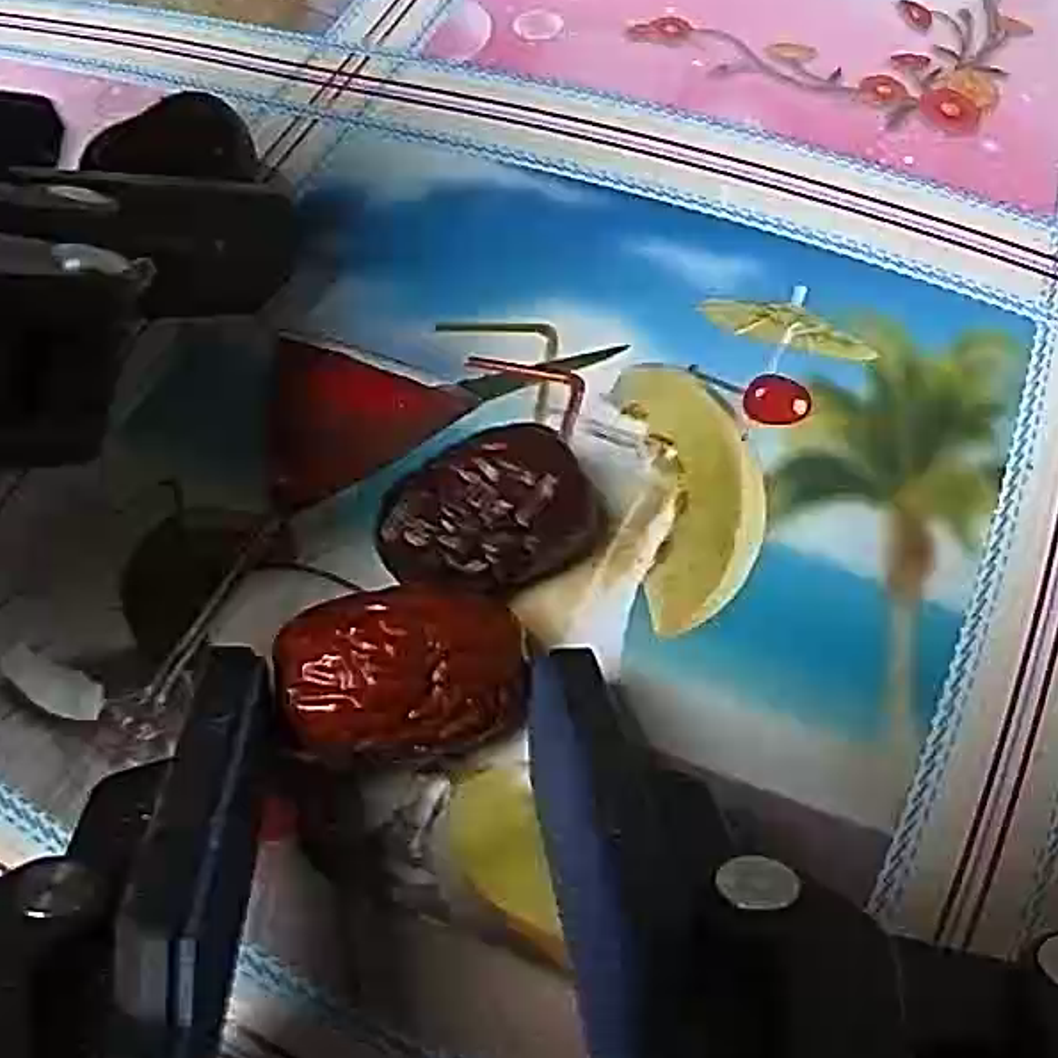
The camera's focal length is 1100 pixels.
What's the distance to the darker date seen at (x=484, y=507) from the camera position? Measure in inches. 5.3 inches
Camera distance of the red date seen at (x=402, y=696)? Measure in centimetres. 12.0 centimetres
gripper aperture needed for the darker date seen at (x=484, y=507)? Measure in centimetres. 2.8 centimetres
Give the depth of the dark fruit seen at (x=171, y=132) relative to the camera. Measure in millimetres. 174 millimetres
